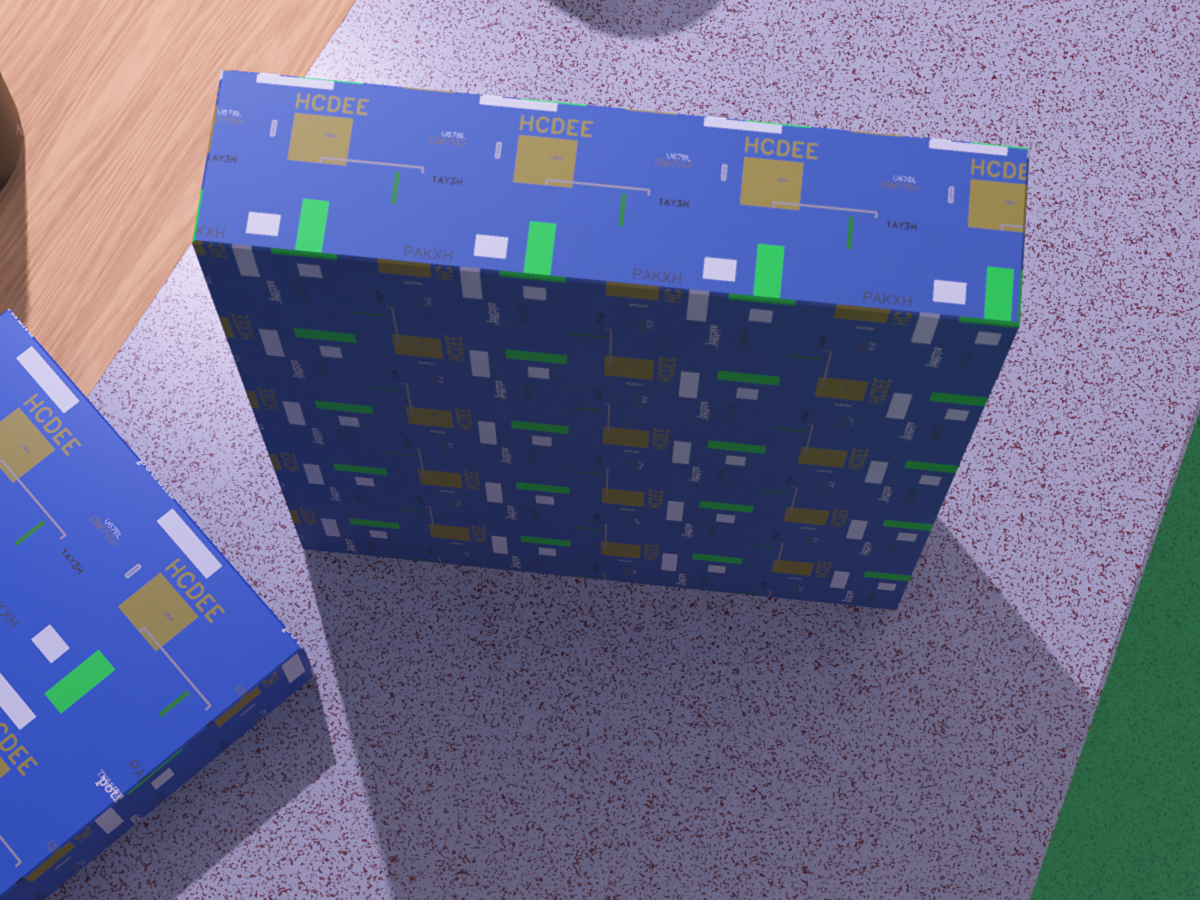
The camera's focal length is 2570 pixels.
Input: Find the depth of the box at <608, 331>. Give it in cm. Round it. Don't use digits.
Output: Seventy-one centimetres.
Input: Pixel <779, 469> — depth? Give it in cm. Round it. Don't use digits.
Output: Eighty-one centimetres.
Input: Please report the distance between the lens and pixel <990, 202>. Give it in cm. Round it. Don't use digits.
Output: Sixty-nine centimetres.
